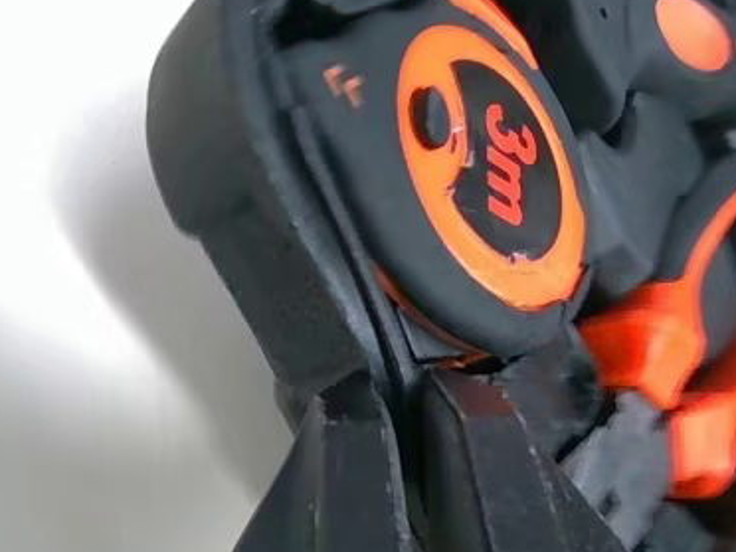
Distance, the spot at pixel 66,303 to the spot at pixel 133,545 (inches)? Digits only. 1.7
Distance, the spot at pixel 450,123 to the spot at pixel 325,28 (inches)? Digits only. 0.8
Distance, the spot at pixel 558,82 to the spot at pixel 303,287 (inches)? Digits only. 3.5
distance camera the spot at pixel 303,287
In inches, please. Digits only. 3.7
So how far away from us is the spot at pixel 66,303 in this picture (inches)? Digits only. 5.3
Let me know how far beyond the spot at pixel 450,123 the spot at pixel 558,82 sits along the viewing direction. In inches, please. Digits only. 1.9
